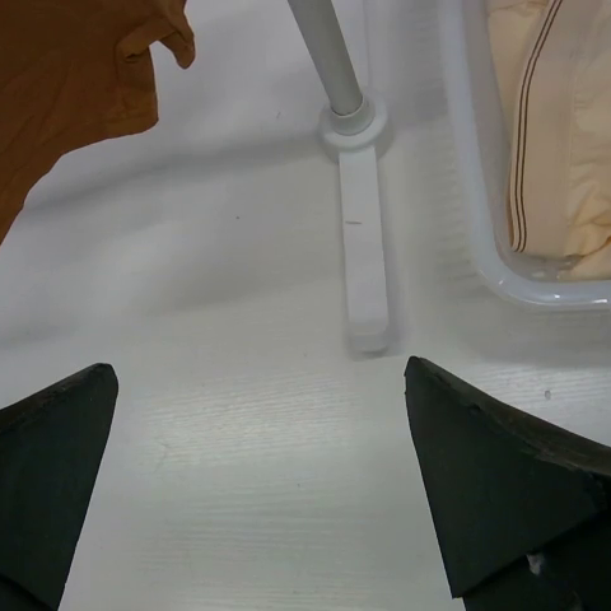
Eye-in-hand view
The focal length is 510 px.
Is the pale beige cloth located at (588,70) less than 0.2 metres from the gripper's fingertips? Reply YES or NO.
Answer: NO
Is the white basket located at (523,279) less than 0.08 metres from the gripper's fingertips? Reply YES or NO.
Answer: NO
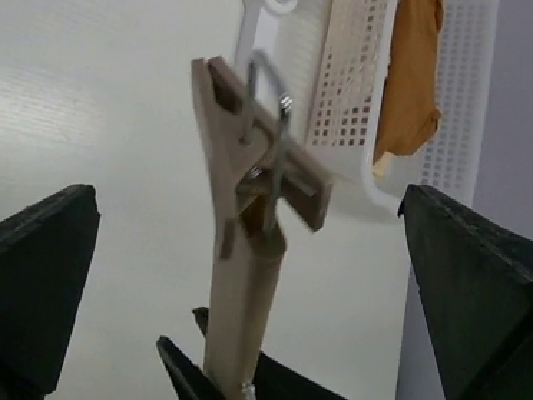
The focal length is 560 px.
Is the tan clip less than 0.03 metres from the gripper's fingertips? Reply YES or NO.
Answer: YES
Is the white basket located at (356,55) less than 0.2 metres from the gripper's fingertips? Reply YES or NO.
Answer: NO
